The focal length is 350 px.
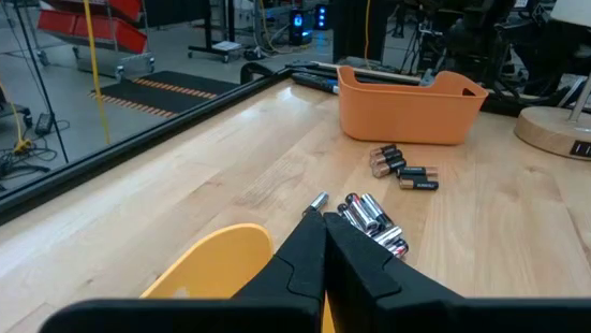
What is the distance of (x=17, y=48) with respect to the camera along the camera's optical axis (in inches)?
151.22

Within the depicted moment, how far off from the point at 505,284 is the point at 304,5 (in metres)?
5.206

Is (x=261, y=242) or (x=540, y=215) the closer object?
(x=261, y=242)

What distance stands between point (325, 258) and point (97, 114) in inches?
124.51

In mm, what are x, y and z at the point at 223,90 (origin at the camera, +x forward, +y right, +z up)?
(3450, -711, 748)

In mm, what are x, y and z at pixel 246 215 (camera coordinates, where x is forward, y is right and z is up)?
(340, -48, -48)

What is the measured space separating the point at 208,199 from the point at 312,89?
1.363ft

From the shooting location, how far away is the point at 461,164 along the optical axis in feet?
1.486

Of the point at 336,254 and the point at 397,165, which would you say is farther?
the point at 397,165

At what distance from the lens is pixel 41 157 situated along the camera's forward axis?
7.013 feet

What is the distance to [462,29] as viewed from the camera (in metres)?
0.598

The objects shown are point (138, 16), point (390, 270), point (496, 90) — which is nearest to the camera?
point (390, 270)

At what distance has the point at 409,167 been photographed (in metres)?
0.443

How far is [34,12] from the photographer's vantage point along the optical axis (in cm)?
374.6

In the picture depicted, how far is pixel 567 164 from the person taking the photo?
0.468 metres

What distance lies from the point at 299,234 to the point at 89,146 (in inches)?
101.86

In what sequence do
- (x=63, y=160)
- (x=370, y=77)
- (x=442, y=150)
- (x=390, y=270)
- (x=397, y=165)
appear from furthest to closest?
(x=63, y=160) > (x=370, y=77) > (x=442, y=150) > (x=397, y=165) > (x=390, y=270)

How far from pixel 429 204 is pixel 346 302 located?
322 millimetres

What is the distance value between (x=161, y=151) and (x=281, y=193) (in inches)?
7.06

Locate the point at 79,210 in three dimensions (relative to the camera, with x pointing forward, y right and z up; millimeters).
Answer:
(334, -209, -42)

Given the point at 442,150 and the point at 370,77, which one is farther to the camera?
the point at 370,77

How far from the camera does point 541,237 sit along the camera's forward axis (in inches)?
12.97

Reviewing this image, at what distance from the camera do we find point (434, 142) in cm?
49.8
